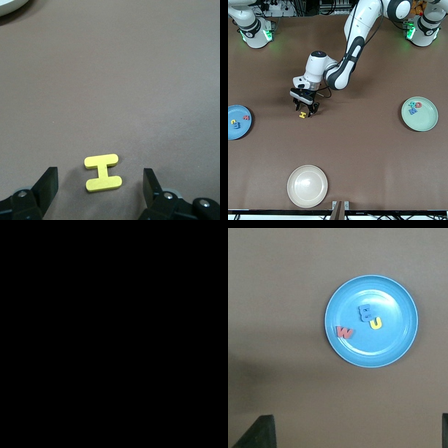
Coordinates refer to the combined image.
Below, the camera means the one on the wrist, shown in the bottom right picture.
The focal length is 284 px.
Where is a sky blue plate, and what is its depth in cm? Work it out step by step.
Pixel: (398, 346)
Endpoints: (324, 321), (418, 321)
Apparent span = 418 - 324 = 94 px
True span ≈ 19.9 cm
Distance from the camera = focal length · true span / apparent span = 284 · 19.9 / 94 = 60.1 cm
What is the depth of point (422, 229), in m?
0.62
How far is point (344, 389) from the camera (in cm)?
63.1
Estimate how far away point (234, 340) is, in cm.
60.9
